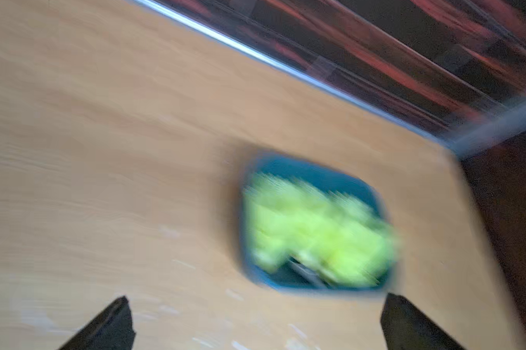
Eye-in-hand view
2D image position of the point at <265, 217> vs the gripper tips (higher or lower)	Higher
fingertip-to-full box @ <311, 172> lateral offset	Right: 3.6 inches
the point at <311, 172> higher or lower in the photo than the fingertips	Higher
